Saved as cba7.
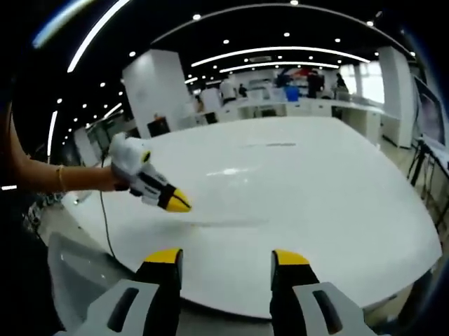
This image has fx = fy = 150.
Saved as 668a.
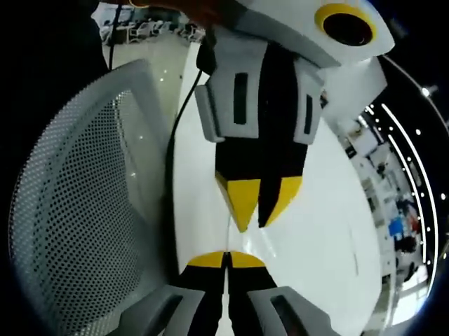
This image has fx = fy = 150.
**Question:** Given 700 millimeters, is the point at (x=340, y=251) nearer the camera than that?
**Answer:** Yes.

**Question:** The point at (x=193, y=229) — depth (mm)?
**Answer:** 200

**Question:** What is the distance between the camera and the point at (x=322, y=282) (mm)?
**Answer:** 232

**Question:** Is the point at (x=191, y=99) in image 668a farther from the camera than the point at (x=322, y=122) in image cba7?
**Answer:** No.

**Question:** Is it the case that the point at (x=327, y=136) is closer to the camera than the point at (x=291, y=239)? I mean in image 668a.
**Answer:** No.

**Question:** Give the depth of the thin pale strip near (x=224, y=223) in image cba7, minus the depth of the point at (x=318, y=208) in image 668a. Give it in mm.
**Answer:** -54

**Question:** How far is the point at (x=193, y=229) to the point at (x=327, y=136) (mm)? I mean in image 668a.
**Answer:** 1003

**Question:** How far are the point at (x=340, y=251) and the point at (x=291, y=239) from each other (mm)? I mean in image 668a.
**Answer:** 245

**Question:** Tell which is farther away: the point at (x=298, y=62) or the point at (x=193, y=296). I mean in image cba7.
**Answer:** point at (x=298, y=62)

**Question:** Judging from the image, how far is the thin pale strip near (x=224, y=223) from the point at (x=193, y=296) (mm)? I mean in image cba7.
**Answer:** 160

